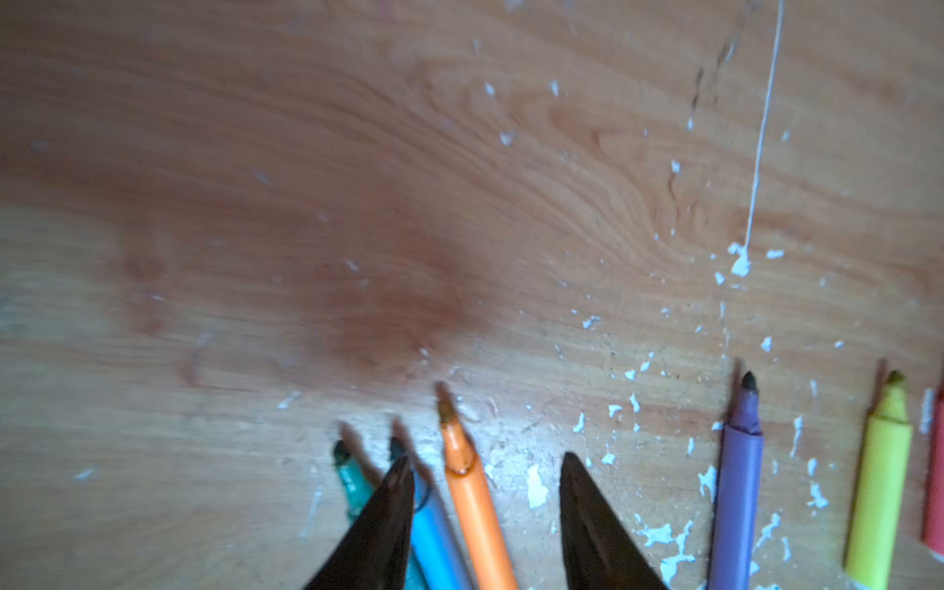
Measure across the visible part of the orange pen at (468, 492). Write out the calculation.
Real size ≈ 1.5 cm
Opposite edges: (452, 497), (487, 487)
Size in the image = sqrt((487 - 452)^2 + (497 - 487)^2) = 36 px
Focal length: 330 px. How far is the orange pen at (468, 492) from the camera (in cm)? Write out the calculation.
Depth = focal length * real size / size in the image = 330 * 1.5 / 36 = 13.8 cm
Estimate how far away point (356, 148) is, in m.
0.120
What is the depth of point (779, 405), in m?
0.177
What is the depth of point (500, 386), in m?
0.141
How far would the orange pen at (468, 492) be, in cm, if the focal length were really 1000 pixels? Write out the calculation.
Depth = focal length * real size / size in the image = 1000 * 1.5 / 36 = 41.7 cm
